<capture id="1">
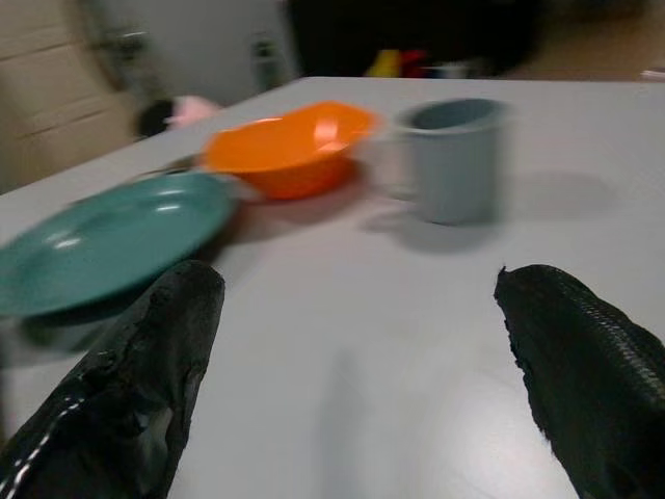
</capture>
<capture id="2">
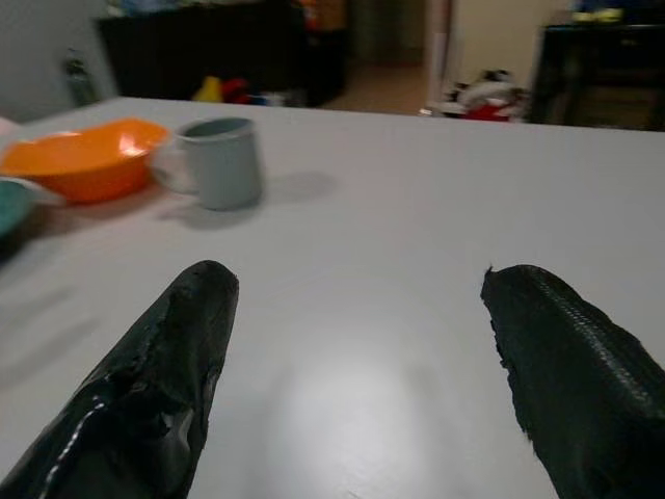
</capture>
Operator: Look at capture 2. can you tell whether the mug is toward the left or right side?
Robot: Left.
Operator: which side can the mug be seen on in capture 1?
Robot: Right.
